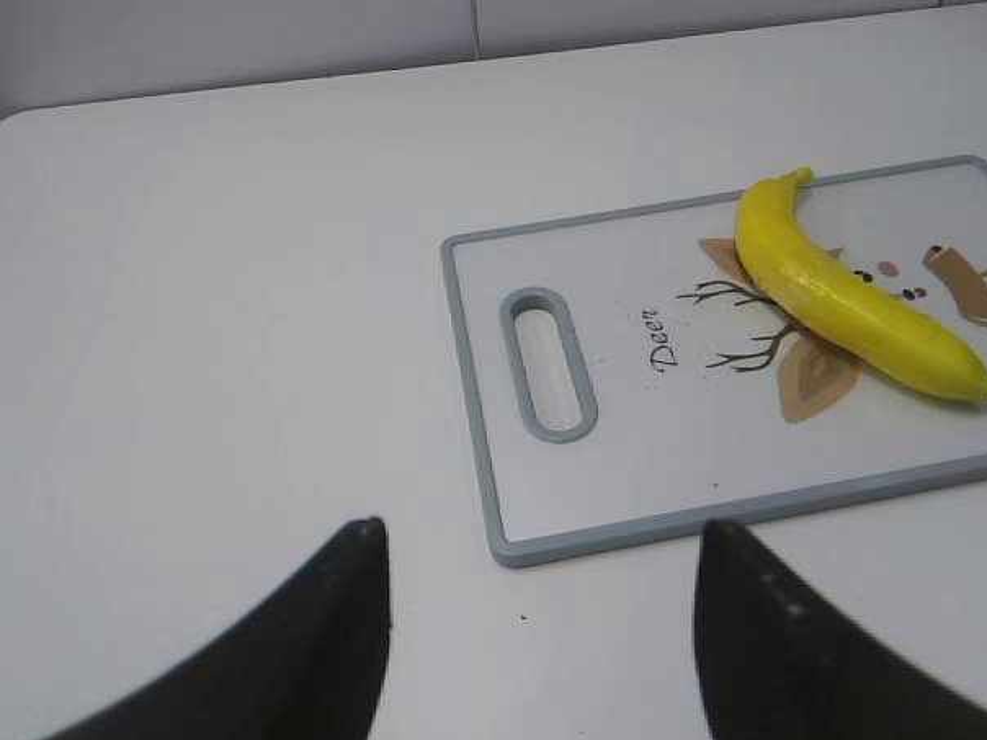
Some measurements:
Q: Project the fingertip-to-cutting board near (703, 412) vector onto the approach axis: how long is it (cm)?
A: 28.5 cm
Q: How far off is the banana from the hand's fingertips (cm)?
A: 34.0 cm
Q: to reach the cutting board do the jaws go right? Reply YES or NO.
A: YES
